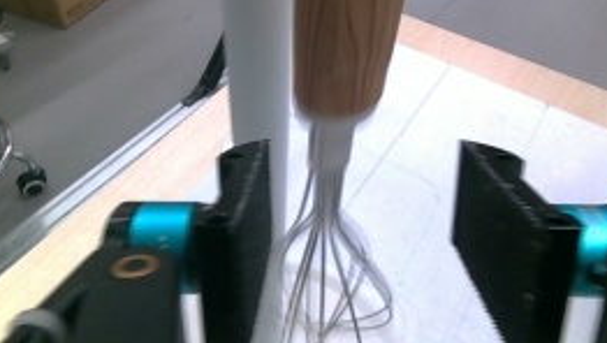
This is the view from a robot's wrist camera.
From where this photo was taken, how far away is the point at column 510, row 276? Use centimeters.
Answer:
Depth: 8.5 cm.
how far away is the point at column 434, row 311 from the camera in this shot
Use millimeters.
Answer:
Roughly 405 mm.
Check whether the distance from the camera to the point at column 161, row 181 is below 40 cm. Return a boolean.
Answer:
false
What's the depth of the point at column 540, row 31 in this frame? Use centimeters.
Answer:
Maybe 185.2 cm.
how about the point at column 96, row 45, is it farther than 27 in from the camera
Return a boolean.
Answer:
true
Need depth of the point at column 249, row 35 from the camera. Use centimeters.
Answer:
Its depth is about 13.7 cm.
